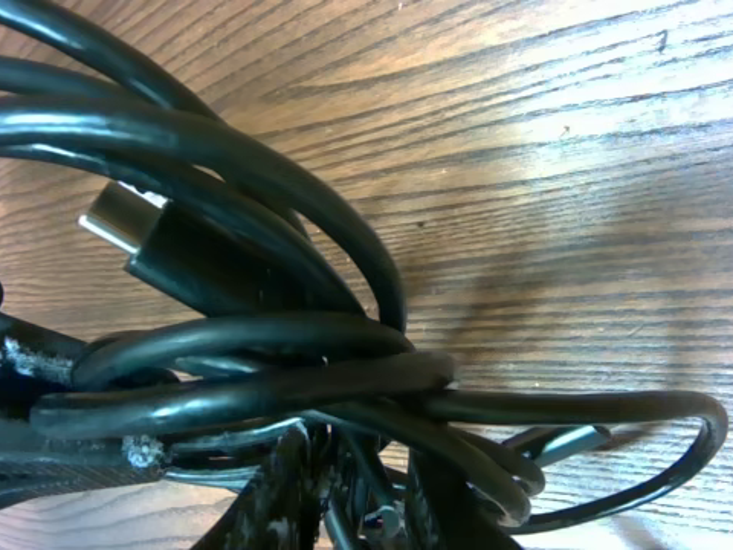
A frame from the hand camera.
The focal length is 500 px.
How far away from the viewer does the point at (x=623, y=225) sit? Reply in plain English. Approximately 14.2 cm.
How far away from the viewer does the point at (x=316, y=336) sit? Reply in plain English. Approximately 7.7 cm.
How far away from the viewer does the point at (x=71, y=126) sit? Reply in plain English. Approximately 6.1 cm.
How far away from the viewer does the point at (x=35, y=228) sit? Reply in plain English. Approximately 28.2 cm.
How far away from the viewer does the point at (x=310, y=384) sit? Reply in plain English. Approximately 7.5 cm.
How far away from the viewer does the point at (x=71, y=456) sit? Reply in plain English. Approximately 8.4 cm.
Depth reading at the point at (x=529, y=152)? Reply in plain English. I'd estimate 15.1 cm.
